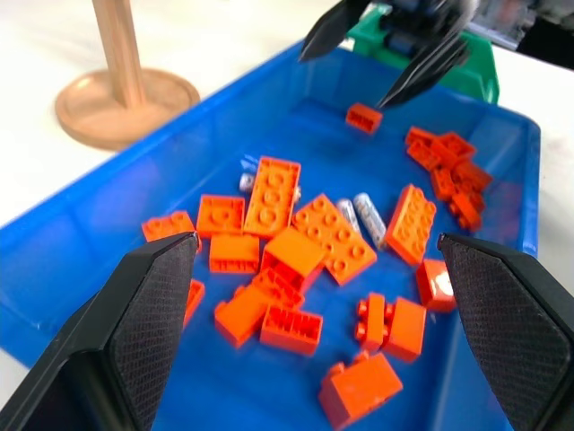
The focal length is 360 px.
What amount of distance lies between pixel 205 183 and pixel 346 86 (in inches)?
7.34

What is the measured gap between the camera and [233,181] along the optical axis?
0.910 ft

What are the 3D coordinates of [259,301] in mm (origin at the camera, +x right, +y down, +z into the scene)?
(-16, 48, 198)

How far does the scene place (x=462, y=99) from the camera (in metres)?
0.32

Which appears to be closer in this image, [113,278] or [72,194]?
[113,278]

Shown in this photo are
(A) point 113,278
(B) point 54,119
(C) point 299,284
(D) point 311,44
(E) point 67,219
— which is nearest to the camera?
(A) point 113,278

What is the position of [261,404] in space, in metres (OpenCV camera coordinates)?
(-0.013, 0.093, 0.173)

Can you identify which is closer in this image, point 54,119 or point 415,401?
point 415,401

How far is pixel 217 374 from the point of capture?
0.589 feet

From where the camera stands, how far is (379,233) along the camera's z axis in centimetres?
24.9

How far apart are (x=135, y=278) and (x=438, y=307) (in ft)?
0.66

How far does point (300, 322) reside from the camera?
0.19 meters

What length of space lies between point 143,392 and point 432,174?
301 mm

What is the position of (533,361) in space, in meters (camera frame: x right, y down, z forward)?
(0.045, 0.027, 0.064)

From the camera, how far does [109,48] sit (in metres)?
0.29

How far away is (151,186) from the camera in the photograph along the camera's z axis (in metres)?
0.22

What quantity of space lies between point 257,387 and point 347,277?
0.09 meters

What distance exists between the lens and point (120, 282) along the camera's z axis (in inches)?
2.67

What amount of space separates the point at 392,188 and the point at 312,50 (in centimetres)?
12.9

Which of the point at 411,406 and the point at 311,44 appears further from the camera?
the point at 311,44

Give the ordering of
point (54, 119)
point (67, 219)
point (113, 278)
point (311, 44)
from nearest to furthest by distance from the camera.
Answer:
1. point (113, 278)
2. point (67, 219)
3. point (311, 44)
4. point (54, 119)

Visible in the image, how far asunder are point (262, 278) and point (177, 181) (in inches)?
3.59

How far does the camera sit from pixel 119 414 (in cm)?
6.0
